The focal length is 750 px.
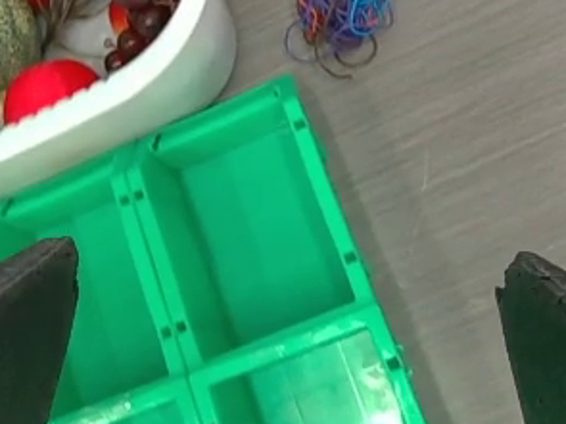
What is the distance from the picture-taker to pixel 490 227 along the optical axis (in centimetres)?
50.4

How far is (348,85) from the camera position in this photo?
21.39 inches

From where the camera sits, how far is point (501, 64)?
20.53 inches

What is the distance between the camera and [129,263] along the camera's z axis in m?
0.556

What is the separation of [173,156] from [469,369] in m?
0.247

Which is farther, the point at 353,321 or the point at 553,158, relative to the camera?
the point at 553,158

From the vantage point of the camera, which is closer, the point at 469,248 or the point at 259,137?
the point at 469,248

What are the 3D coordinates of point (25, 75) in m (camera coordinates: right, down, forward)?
(-0.177, -0.094, 0.518)

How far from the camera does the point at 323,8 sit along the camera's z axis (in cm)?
51.3

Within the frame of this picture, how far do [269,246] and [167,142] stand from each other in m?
0.102

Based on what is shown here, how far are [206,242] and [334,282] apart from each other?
0.321 ft

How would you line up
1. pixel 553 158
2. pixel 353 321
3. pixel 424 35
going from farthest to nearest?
pixel 424 35
pixel 553 158
pixel 353 321

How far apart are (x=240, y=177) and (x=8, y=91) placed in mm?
173

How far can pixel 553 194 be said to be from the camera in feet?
1.635

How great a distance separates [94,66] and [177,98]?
110mm

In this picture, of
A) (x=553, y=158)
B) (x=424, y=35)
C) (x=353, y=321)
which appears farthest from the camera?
(x=424, y=35)

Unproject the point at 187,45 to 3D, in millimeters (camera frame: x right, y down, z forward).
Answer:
(-54, -94, 419)

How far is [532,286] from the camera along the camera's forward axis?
0.428ft

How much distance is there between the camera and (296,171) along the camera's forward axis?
539 millimetres

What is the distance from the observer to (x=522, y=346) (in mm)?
136

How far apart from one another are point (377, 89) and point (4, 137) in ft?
0.837

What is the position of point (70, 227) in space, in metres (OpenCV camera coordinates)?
(-0.159, 0.011, 0.566)

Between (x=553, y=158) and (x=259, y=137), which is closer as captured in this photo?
(x=553, y=158)
